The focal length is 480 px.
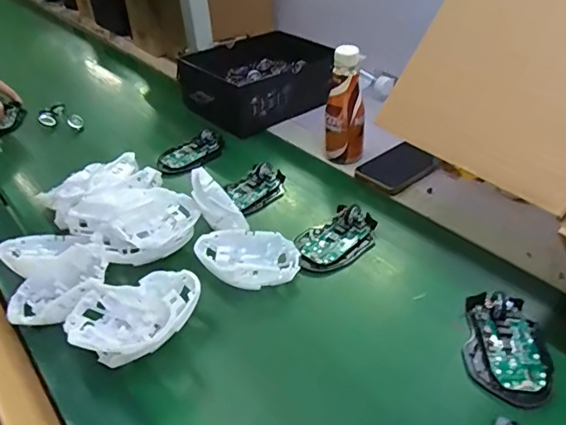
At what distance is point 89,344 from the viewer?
0.438m

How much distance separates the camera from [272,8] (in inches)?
40.45

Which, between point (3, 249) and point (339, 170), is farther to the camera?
point (339, 170)

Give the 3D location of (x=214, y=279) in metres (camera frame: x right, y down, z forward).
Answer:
(-0.074, 0.072, 0.513)

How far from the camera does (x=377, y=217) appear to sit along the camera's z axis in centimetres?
59.7

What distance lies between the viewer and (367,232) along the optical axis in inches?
22.63

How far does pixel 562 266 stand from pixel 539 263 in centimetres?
2.2

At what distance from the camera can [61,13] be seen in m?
1.411

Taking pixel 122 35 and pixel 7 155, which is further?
pixel 122 35

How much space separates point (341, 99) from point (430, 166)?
0.161 m

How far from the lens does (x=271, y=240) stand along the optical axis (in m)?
0.546

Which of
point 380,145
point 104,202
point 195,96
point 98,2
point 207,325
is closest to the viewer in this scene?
point 207,325

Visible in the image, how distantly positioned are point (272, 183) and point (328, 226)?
0.121 metres

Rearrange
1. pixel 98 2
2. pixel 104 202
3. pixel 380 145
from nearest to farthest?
pixel 104 202 < pixel 380 145 < pixel 98 2

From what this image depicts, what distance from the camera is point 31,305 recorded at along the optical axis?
0.499 m

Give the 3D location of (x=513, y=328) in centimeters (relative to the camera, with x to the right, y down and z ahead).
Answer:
(22.0, 11.0, 45.4)

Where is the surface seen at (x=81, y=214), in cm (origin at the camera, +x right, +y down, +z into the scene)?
(-23.2, 0.2, 54.9)

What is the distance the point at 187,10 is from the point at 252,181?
1.242 feet

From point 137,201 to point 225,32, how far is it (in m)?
0.537

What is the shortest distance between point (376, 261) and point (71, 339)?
1.058 ft

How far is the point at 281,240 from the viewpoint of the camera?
0.548 metres

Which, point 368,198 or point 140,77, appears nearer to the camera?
point 368,198

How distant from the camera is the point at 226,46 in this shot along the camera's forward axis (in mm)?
880
